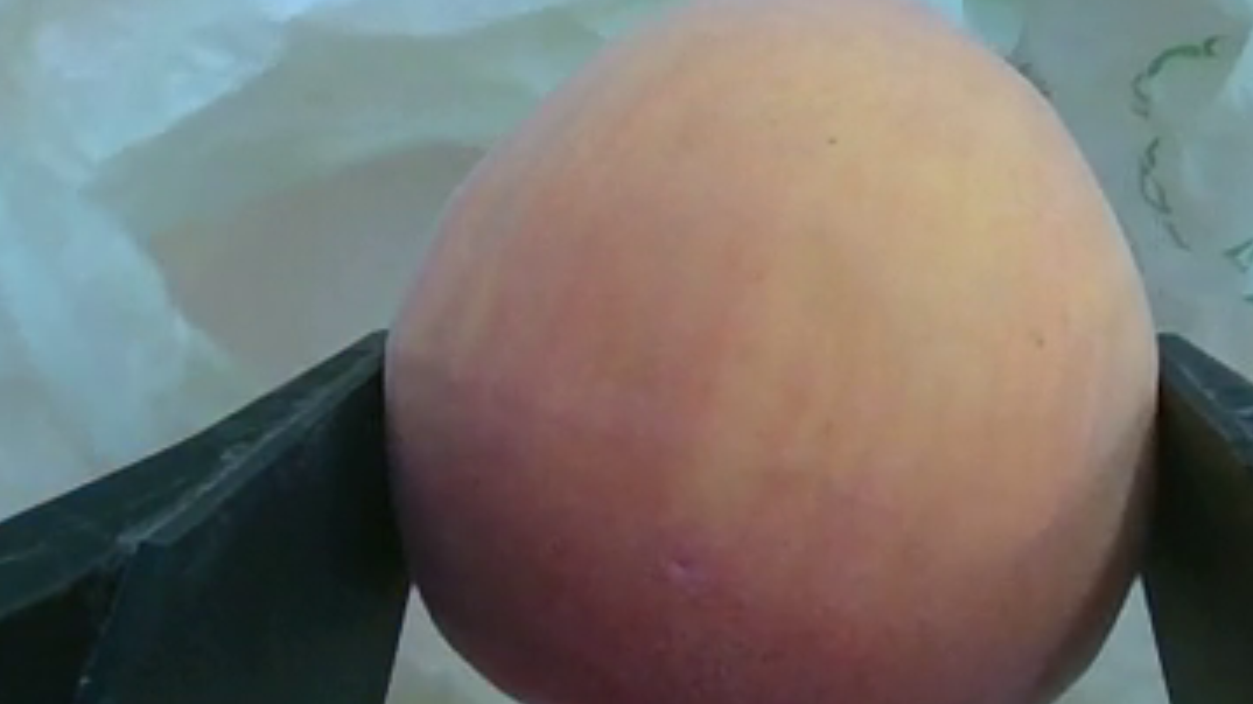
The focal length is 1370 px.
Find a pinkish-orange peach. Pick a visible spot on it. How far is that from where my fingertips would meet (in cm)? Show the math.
Where the fingertips would meet: pixel (778, 358), depth: about 14.9 cm
Pinkish-orange peach: pixel (771, 366), depth: about 11.1 cm
Ahead = object depth - fingertip depth = 11.1 - 14.9 = -3.8 cm
Right of the fingertips: about 0.1 cm
Down from the fingertips: about -0.4 cm
Total distance = sqrt(ahead^2 + right^2 + down^2) = sqrt((-3.8)^2 + 0.1^2 + (-0.4)^2) = 3.8 cm
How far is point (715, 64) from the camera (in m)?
0.125
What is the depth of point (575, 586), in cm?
11.1
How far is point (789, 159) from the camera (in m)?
0.118
